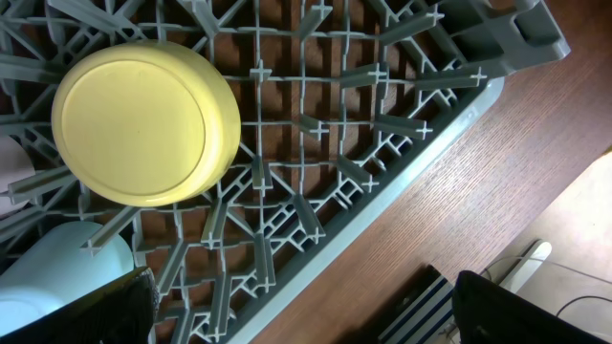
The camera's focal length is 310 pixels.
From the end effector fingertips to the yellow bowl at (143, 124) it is 148 mm.
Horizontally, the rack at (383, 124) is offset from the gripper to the right.
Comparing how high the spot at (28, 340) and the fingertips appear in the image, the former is lower.
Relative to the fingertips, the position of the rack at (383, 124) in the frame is higher.
